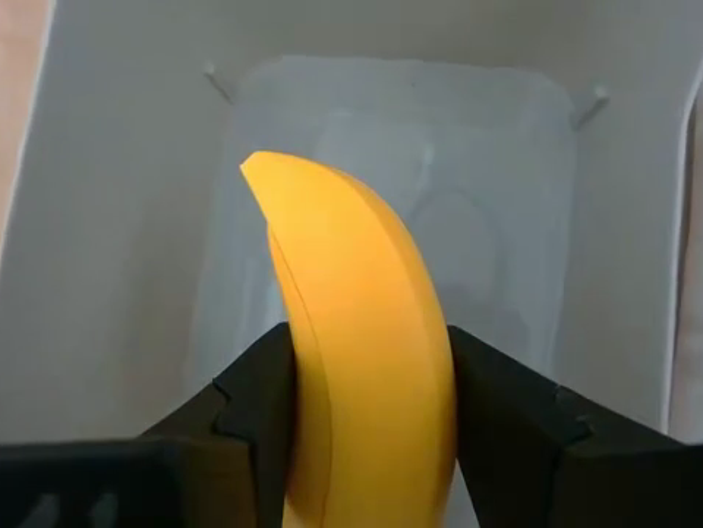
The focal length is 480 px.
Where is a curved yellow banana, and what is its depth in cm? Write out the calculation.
Location: (377, 427)
Edges: (295, 345), (444, 327)
Size in pixels = √((444 - 295)² + (345 - 327)²) = 150 px
True size ≈ 2.7 cm
Depth = focal length · true size / size in pixels = 480 · 2.7 / 150 = 8.6 cm
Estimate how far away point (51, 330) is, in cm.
11.0
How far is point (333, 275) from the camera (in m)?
0.084
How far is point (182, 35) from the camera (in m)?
0.135
